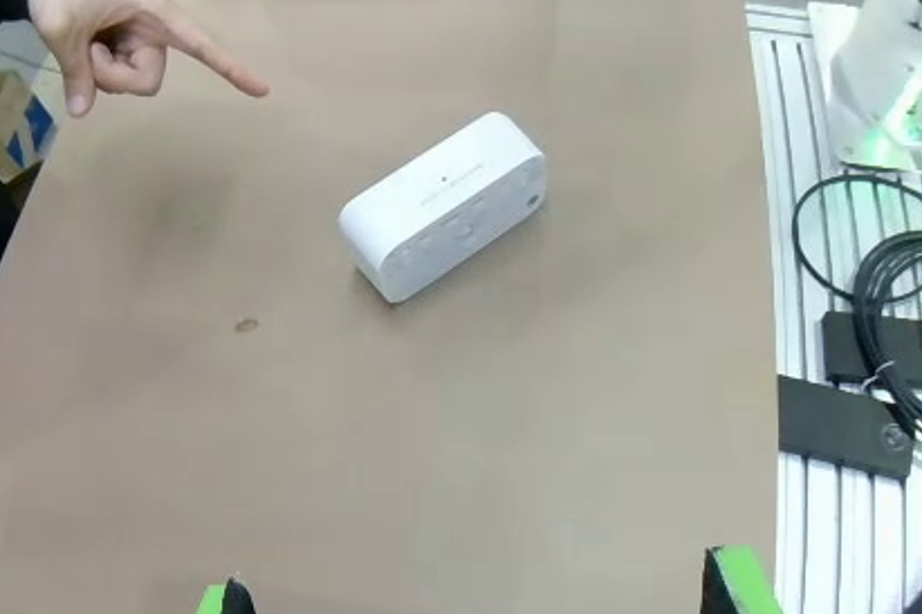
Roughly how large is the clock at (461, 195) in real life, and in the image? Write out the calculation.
Real span ≈ 13.7 cm
Endpoints: (357, 265), (536, 146)
Apparent span = √((536 − 357)² + (265 − 146)²) = 215 px
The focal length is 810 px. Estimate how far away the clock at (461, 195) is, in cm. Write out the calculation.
Depth = focal length × real span ÷ apparent span = 810 × 13.7 ÷ 215 = 51.6 cm
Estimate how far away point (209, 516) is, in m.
0.500
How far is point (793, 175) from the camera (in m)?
0.728
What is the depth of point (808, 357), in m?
0.641
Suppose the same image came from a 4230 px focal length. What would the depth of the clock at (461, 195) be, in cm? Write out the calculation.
Depth = focal length × real span ÷ apparent span = 4230 × 13.7 ÷ 215 = 269.5 cm
